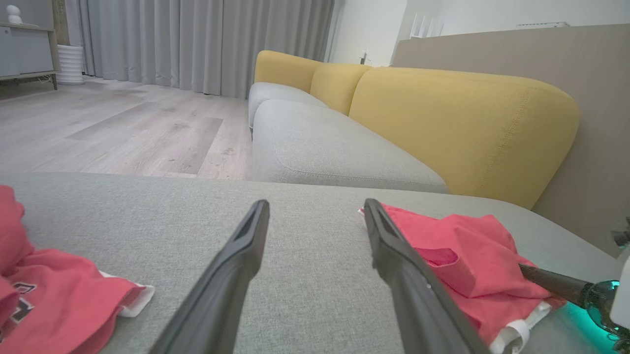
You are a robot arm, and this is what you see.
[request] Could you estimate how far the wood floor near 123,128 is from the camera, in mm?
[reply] 1475 mm
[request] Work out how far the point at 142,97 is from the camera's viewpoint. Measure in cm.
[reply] 227.1 cm
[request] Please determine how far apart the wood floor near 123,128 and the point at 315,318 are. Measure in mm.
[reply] 1833 mm
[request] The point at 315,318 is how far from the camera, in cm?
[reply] 18.4 cm
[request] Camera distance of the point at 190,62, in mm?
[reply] 2988 mm
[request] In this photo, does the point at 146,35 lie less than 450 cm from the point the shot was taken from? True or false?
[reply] true
